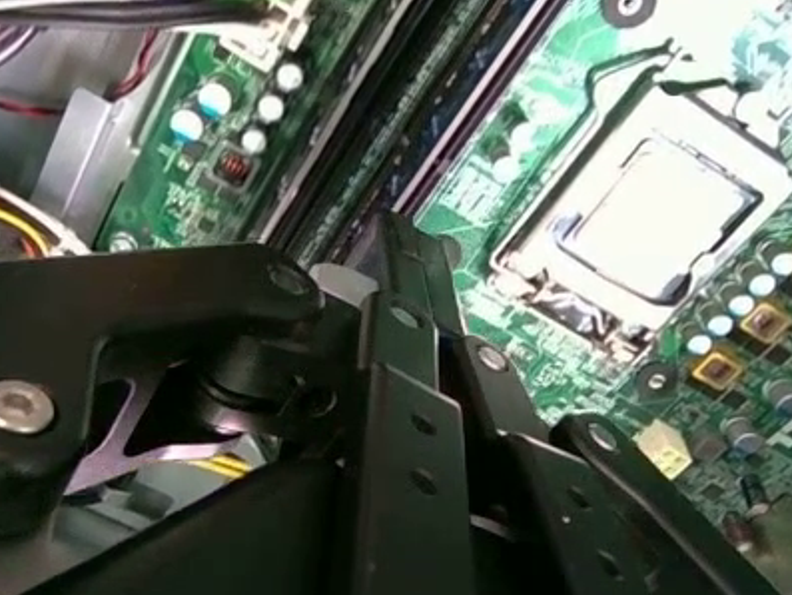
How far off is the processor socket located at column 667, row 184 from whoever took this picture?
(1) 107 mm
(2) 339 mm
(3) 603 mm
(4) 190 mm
4
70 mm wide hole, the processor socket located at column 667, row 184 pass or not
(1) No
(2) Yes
2
